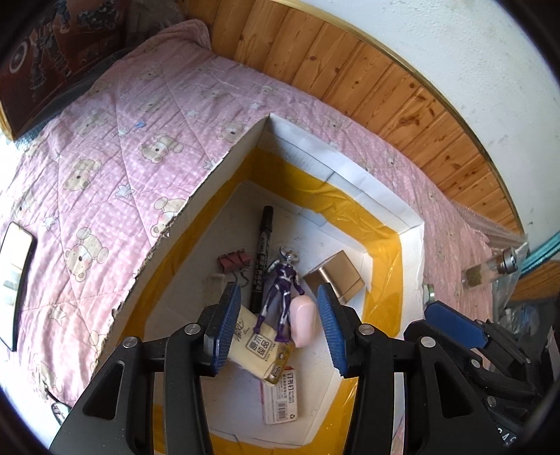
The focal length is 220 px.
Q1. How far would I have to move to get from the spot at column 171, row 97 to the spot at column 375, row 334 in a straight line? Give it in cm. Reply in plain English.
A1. The distance separating the spot at column 171, row 97 and the spot at column 375, row 334 is roughly 45.7 cm.

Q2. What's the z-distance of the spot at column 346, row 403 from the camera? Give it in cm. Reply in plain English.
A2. The spot at column 346, row 403 sits 17.4 cm from the camera.

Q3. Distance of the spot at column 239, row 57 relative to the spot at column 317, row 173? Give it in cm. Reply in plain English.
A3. Between the spot at column 317, row 173 and the spot at column 239, row 57, the distance is 48.0 cm.

